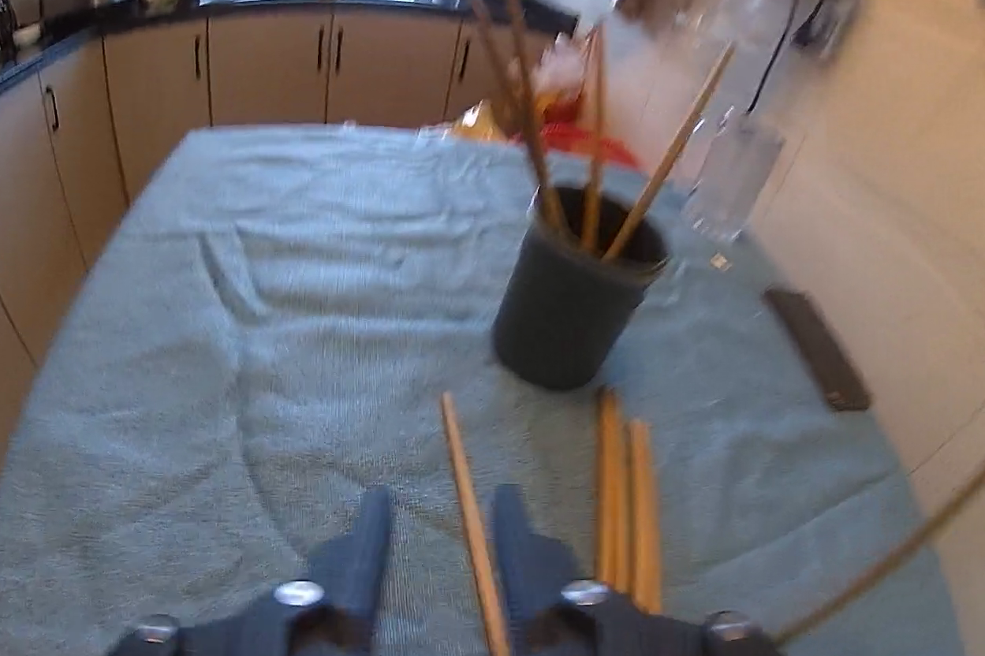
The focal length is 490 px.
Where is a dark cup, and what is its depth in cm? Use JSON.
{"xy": [567, 303], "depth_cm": 24.3}
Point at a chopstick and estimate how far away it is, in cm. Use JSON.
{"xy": [677, 146], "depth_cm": 23.0}
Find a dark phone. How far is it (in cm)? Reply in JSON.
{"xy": [839, 381], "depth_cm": 35.2}
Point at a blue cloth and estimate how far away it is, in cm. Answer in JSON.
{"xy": [256, 356], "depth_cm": 26.6}
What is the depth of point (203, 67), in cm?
107.9
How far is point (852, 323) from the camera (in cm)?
46.6
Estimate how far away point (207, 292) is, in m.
0.293
